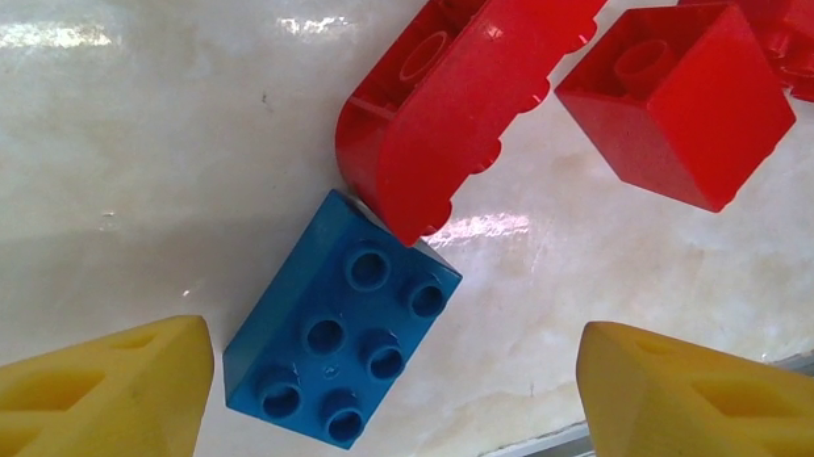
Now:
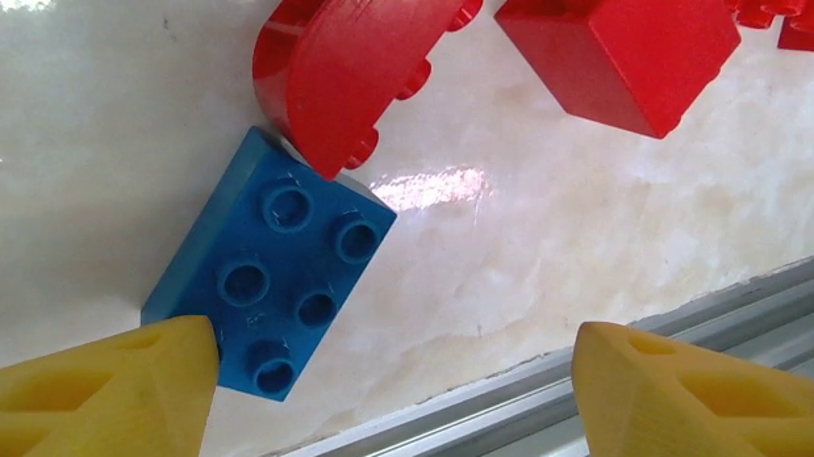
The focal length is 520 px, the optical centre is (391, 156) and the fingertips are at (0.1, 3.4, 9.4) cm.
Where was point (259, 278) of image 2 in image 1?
[337, 332]
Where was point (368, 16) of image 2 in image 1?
[451, 102]
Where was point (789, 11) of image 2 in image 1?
out of view
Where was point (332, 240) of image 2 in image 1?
[404, 300]
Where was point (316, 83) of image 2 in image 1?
[402, 161]
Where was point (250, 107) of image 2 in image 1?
[331, 171]
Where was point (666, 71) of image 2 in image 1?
[721, 150]
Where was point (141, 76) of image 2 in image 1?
[240, 144]
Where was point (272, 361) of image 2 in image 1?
[344, 410]
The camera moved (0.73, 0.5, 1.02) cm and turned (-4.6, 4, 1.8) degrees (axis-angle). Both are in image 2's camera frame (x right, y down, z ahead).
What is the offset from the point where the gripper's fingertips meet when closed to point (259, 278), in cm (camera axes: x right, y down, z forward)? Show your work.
In image 1: (337, 332)
Lens distortion: small
With the camera's turn undone = (337, 332) rotated by (4.6, -4, -1.8) degrees = (307, 290)
Shift in x = 307 - 259 = 48 px
Pixels from centre = 307 - 391 = -84 px
Depth = (focal length * move right - pixels from centre * move ahead) / shift = (520 * 0.73 - (-84) * 1.02) / 48 = (379.6 - (-85.68)) / 48 = 465.28 / 48 = 9.7 cm
Right of the camera = (x - centre x) * depth / focal length = (259 - 391) * 9.7 / 520 = -2.5 cm
Down from the camera = (y - centre y) * depth / focal length = (278 - 156) * 9.7 / 520 = 2.3 cm
Offset = (right, down, depth) - fingertips = (-2.5, 2.3, 9.7) - (0.1, 3.4, 9.4) = (-2.6, -1.1, 0.3) cm
Between the fingers? maybe
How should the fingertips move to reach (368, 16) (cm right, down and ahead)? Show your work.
In image 1: (451, 102)
Lens distortion: small
With the camera's turn undone = (451, 102) rotated by (4.6, -4, -1.8) degrees = (413, 58)
Shift in x = 413 - 368 = 45 px
Pixels from centre = 413 - 391 = 22 px
Depth = (focal length * move right - pixels from centre * move ahead) / shift = (520 * 0.73 - 22 * 1.02) / 45 = (379.6 - 22.44) / 45 = 357.16 / 45 = 7.9 cm
Right of the camera = (x - centre x) * depth / focal length = (368 - 391) * 7.9 / 520 = -0.3 cm
Down from the camera = (y - centre y) * depth / focal length = (16 - 156) * 7.9 / 520 = -2.1 cm
Offset = (right, down, depth) - fingertips = (-0.3, -2.1, 7.9) - (0.1, 3.4, 9.4) = (-0.4, -5.5, -1.5) cm
Between the fingers? no
